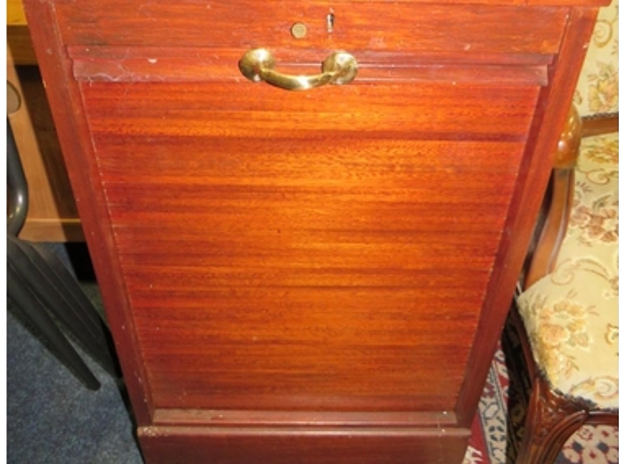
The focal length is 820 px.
Say the depth of the cabinet plinth base near 304,455. No need to be exact. Say it as you would aloud. -> one hundred six centimetres
